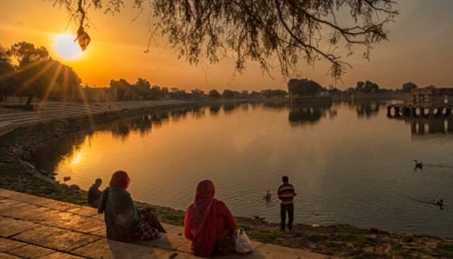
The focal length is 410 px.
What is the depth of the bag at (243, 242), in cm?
562.5
